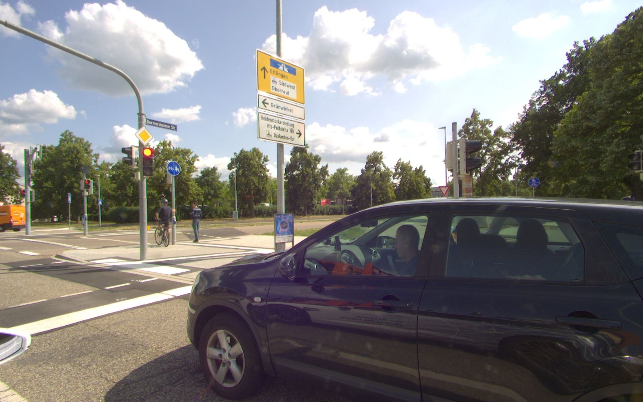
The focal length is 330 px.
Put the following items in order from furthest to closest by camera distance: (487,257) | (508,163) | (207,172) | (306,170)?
(306,170) → (207,172) → (508,163) → (487,257)

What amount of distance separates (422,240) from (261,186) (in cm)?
4419

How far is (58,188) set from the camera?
46647mm

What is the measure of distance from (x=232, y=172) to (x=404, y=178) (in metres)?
39.9

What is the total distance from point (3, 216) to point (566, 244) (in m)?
42.6

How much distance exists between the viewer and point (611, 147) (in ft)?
51.1

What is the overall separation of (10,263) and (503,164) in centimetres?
3608

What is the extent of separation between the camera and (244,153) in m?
45.6

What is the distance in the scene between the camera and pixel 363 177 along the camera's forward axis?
6531cm

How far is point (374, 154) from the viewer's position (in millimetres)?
68142

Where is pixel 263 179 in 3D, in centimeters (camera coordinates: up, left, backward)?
(385, 827, -4664)

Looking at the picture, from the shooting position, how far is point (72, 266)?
28.4ft

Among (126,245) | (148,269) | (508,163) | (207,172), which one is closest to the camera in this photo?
(148,269)

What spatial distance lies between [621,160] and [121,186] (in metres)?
55.2

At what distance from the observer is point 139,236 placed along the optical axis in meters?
18.2

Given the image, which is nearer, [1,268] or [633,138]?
[1,268]

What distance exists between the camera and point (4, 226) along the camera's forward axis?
3099 centimetres

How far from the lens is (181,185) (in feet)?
129

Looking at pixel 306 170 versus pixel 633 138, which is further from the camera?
pixel 306 170

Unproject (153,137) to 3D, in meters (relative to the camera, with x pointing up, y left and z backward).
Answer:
(2.02, 5.09, -9.94)

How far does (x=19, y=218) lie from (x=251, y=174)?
2424 centimetres

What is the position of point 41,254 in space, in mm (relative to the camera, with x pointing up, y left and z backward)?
(-1509, 9300, -10907)

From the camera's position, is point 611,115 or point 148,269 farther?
point 611,115
